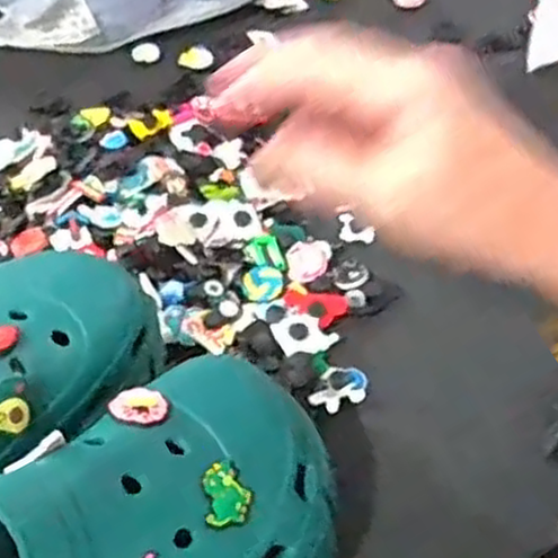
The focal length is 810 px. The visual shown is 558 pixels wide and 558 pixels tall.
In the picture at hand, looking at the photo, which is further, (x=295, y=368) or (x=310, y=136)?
(x=295, y=368)

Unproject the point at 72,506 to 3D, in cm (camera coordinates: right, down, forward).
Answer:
(-7.9, 8.7, 30.2)

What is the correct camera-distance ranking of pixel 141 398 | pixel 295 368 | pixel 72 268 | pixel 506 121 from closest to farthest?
pixel 506 121, pixel 141 398, pixel 72 268, pixel 295 368

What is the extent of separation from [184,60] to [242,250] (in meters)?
0.239

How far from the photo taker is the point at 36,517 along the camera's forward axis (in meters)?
0.295

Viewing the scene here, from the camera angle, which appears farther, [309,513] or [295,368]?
[295,368]

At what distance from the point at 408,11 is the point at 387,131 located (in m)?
0.487

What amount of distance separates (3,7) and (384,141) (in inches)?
20.40

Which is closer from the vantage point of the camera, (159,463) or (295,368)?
(159,463)

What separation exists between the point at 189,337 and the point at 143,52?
0.318m

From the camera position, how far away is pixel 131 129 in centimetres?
61.3

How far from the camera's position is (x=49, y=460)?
312 mm

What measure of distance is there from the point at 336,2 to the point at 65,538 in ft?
1.959

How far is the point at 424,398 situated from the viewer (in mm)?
511

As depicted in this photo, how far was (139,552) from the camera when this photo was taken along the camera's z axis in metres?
0.306

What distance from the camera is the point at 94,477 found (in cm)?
31.2

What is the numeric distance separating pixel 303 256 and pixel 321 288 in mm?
24

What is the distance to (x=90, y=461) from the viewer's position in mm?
317

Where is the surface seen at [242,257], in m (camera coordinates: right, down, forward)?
(-0.023, -0.012, 0.523)

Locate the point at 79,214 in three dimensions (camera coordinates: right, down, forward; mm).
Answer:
(-130, -40, 539)

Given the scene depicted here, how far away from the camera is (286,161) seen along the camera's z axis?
0.316 meters

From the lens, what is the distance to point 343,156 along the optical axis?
1.013ft

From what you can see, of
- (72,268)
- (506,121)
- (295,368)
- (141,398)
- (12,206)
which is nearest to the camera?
(506,121)
